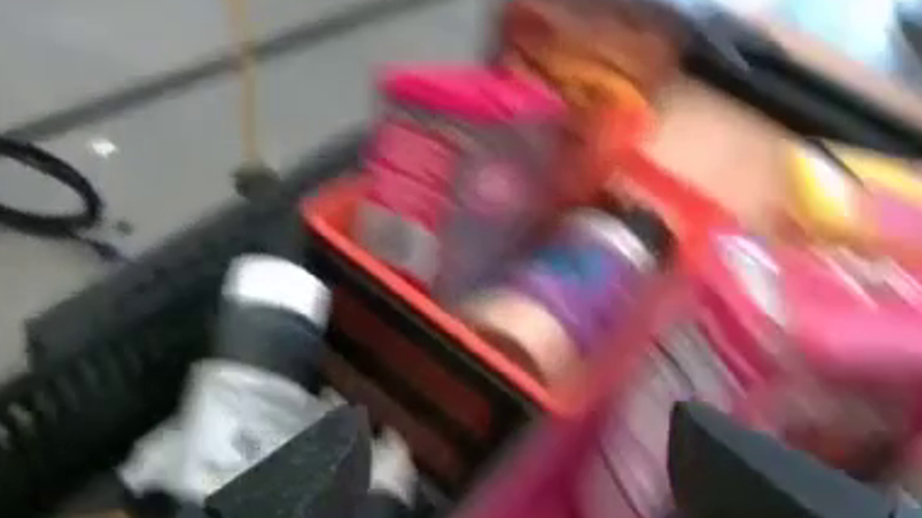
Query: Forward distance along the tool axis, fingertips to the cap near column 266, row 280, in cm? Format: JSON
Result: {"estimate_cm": 12.5}
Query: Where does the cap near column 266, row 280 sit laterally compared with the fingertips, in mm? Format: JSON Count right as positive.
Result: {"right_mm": -63}
